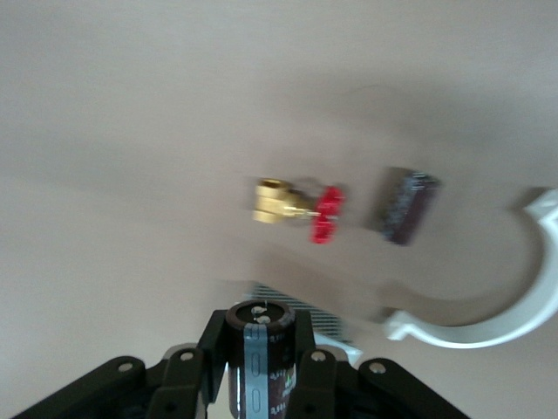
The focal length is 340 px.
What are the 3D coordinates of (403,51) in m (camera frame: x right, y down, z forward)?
(0.093, -0.124, 0.257)

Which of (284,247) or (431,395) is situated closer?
(431,395)

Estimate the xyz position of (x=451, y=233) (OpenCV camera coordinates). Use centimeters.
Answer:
(15.9, 1.9, 31.6)

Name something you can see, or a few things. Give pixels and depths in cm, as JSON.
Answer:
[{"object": "dark cylindrical capacitor", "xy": [259, 362], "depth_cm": 13.2}]

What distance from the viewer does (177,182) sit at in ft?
1.05

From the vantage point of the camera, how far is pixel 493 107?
10.52 inches

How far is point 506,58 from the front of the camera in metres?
0.25

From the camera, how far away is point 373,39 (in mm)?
256

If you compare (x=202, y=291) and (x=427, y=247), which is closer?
(x=427, y=247)

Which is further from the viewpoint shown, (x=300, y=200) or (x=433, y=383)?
(x=433, y=383)

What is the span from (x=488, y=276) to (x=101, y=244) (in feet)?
1.31

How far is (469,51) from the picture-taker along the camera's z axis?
253mm

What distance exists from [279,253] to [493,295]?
0.722 feet

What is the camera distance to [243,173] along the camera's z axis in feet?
1.02

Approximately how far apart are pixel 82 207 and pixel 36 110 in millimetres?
97

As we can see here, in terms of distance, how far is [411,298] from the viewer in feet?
1.15

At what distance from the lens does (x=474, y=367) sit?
14.95 inches

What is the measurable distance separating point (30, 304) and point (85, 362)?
0.10 meters
